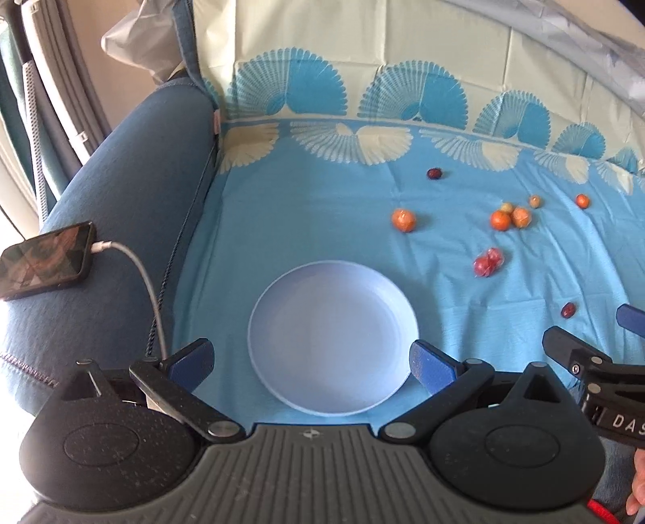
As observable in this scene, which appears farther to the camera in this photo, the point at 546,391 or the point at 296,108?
the point at 296,108

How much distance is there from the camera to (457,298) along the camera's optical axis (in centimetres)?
37.7

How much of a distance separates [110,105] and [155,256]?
791 mm

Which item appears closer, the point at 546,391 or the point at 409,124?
the point at 546,391

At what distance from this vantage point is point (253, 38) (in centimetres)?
47.0

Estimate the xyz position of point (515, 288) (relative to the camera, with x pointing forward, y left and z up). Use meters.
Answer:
(0.381, -0.305, -0.029)

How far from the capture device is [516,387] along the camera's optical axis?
7.0cm

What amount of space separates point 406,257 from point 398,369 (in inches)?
6.88

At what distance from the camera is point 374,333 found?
0.350 meters

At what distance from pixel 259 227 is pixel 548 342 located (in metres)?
0.412

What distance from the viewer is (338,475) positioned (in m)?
0.047

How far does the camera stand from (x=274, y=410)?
0.986 ft

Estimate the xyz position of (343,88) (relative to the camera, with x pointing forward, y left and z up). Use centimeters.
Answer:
(56.0, -6.3, 38.9)

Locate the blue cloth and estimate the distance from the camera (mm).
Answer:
(302, 225), 464 mm

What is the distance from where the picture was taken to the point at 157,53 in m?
0.478

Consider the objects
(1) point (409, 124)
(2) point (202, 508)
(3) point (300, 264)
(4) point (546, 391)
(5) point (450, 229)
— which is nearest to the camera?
(2) point (202, 508)

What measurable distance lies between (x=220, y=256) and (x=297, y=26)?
0.486 meters

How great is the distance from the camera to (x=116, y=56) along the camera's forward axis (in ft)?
1.374
